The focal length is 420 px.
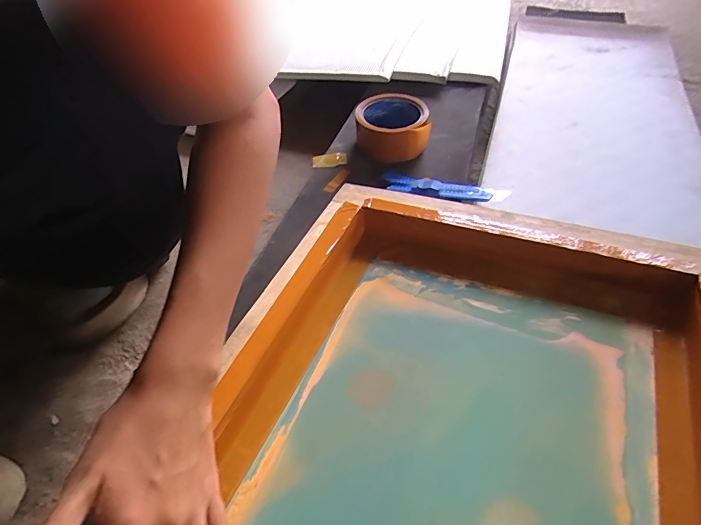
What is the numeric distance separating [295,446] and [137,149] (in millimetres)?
404

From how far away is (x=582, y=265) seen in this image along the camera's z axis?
0.38m

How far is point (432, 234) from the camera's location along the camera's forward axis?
43.0 centimetres

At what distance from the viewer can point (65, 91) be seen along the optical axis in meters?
0.48

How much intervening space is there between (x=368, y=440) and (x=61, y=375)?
330 millimetres

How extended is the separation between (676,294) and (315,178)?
39.8cm

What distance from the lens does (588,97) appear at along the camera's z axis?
0.66 metres

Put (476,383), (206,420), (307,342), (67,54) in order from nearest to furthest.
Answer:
1. (206,420)
2. (476,383)
3. (307,342)
4. (67,54)

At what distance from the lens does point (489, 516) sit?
0.27 meters

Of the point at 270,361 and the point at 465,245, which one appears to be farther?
the point at 465,245

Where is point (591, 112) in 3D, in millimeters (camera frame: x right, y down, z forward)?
(368, -229, 628)

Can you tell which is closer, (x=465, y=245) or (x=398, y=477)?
(x=398, y=477)

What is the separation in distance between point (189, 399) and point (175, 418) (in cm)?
1.3

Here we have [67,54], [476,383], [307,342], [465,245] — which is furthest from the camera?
[67,54]

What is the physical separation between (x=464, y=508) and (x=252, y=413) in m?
0.17

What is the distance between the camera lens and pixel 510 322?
368 millimetres

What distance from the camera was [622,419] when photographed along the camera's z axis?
0.30 m

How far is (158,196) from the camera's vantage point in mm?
542

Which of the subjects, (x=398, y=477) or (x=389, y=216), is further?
(x=389, y=216)

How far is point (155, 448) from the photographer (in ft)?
0.79

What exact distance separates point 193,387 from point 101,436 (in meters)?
0.05

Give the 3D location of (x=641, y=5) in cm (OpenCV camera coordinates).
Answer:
(86.1, -76.2, 121.2)

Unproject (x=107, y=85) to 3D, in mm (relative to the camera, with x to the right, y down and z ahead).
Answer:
(-274, -199, 492)
